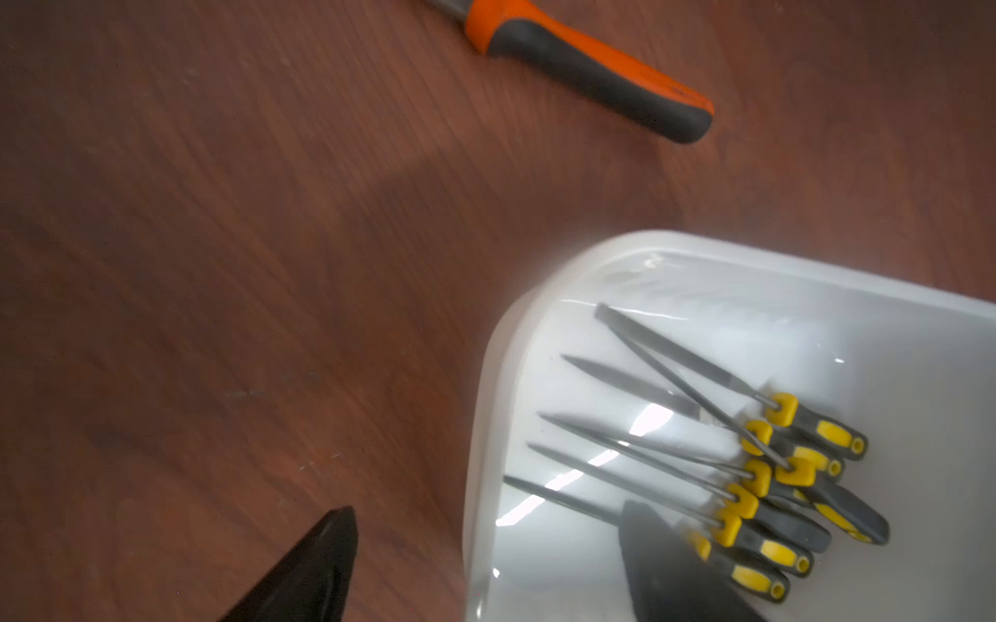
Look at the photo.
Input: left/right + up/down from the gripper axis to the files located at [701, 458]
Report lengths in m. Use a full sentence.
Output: In the gripper's own frame, pointing the fingers straight at the files located at [701, 458] calls for a shift of 0.106 meters to the right and 0.055 meters down.
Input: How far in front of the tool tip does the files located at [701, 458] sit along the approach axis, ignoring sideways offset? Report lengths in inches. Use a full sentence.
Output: Measured along the approach axis, the fingertips are short of the files located at [701, 458] by 2.6 inches.
